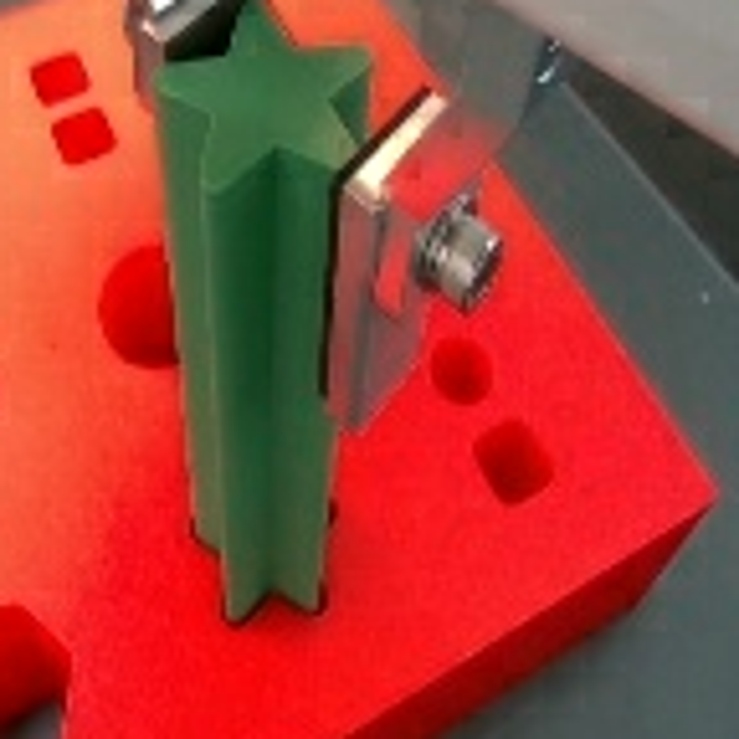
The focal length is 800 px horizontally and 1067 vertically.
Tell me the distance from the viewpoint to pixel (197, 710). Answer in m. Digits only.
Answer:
0.181
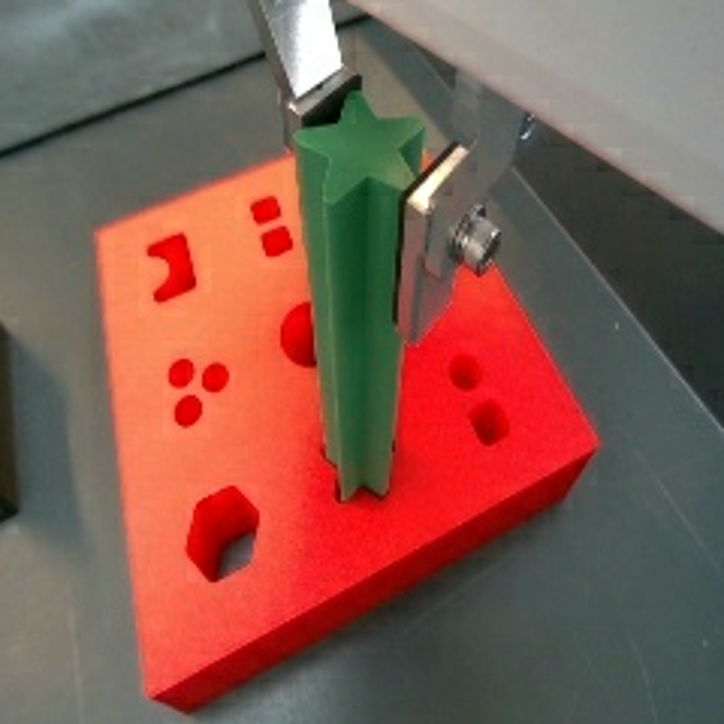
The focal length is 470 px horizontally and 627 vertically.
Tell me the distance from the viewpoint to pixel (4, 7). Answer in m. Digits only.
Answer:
0.404
